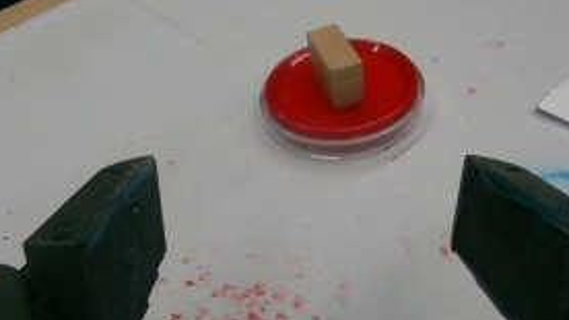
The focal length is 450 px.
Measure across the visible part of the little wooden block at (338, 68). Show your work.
True span ≈ 4.0 cm
Edge pixels: (321, 28), (354, 103)
Apparent span = sqrt((354 - 321)^2 + (103 - 28)^2) = 82 px
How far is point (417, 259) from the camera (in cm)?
17.0
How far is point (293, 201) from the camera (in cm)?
19.7
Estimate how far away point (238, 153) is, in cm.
22.1
